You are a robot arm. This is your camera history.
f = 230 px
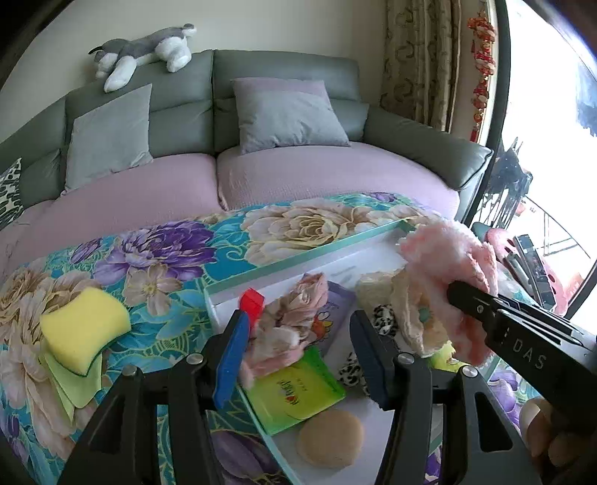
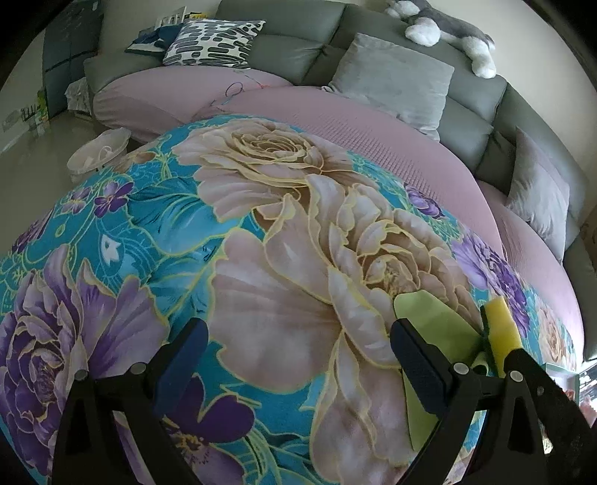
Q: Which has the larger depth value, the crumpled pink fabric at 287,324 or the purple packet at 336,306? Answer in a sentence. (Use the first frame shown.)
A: Checking the crumpled pink fabric at 287,324 against the purple packet at 336,306, the farther from the camera turns out to be the purple packet.
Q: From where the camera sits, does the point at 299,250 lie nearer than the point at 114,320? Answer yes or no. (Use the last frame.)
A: No.
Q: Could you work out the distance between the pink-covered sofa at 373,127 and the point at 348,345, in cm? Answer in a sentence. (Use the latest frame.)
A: The estimated distance from the point at 348,345 to the pink-covered sofa at 373,127 is 47.8 cm.
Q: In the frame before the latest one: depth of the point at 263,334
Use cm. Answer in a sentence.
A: Measured from the camera, the point at 263,334 is 16.4 cm away.
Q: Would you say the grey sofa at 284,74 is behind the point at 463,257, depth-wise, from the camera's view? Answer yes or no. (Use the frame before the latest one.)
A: Yes.
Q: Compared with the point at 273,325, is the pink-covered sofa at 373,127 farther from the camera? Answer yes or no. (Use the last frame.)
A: Yes.
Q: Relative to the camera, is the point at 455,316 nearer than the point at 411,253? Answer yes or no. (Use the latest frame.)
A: Yes.
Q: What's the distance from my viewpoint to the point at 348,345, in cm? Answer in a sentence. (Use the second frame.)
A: From where the picture was taken, the point at 348,345 is about 14.0 cm away.
